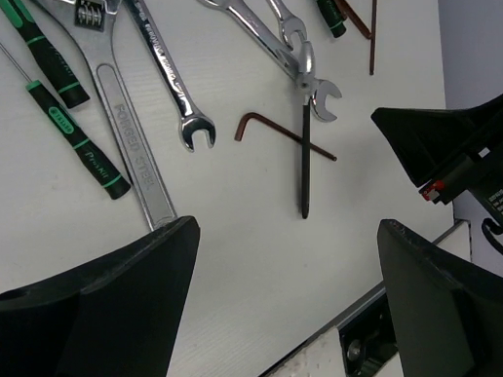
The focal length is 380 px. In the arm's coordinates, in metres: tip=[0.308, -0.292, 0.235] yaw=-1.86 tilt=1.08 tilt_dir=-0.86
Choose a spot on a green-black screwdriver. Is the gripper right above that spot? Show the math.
Green-black screwdriver: pixel (96, 162)
Going straight down, the gripper lands at: (112, 194)
Gap right in the image ~ -0.012 m
Gap up in the image ~ 0.025 m
Image right, in the arm's axes = (cos(yaw), sin(yaw)) = (cos(-1.86), sin(-1.86)) = (-0.285, -0.958)
Image up, in the arm's axes = (-sin(yaw), cos(yaw)) = (0.958, -0.285)
Move = gap right * image right + gap up * image up = -0.012 * (-0.285, -0.958) + 0.025 * (0.958, -0.285) = (0.027, 0.004) m
Goal = tip + move = (0.308, -0.292) + (0.027, 0.004) = (0.335, -0.288) m
Distance to move = sqrt(0.027**2 + 0.004**2) = 0.027 m
Lined up (within 0.02 m)? 0.027 >= 0.02, so no
